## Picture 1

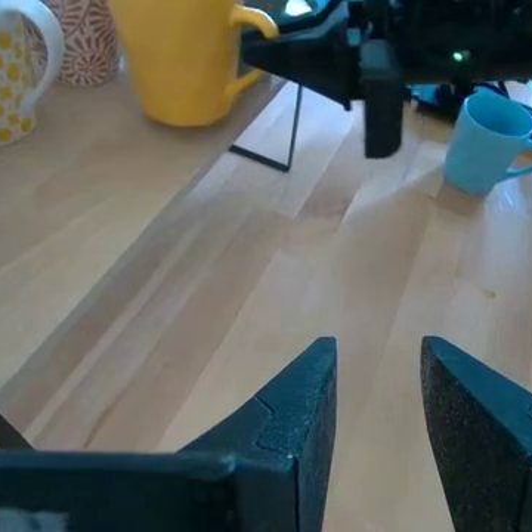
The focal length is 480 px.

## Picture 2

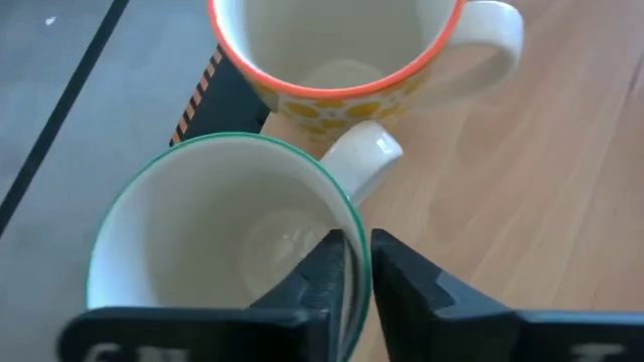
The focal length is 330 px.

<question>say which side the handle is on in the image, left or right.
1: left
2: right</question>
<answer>2</answer>
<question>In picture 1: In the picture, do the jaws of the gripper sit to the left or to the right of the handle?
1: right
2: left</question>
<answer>1</answer>
